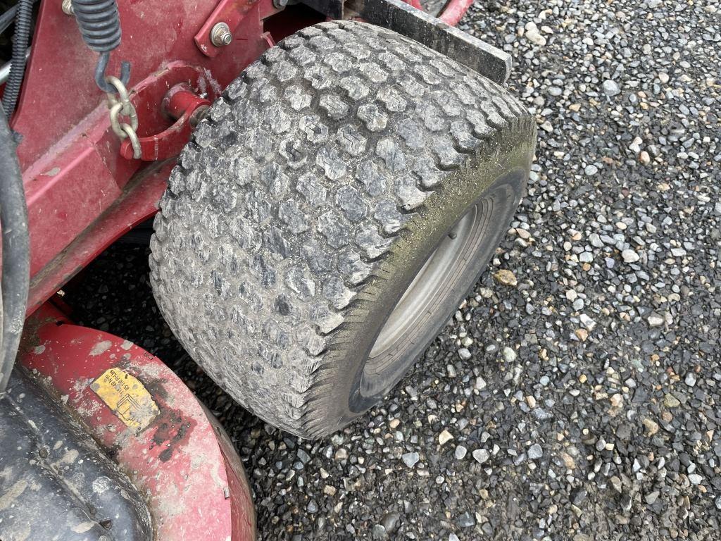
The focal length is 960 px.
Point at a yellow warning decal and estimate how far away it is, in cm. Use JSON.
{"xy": [126, 398], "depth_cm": 111.4}
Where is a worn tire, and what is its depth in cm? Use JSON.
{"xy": [329, 215], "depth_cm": 100.0}
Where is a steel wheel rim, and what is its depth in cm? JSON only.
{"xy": [425, 288], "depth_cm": 140.5}
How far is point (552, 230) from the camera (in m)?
1.621
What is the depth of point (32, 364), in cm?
112.8
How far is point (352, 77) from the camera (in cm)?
103.9
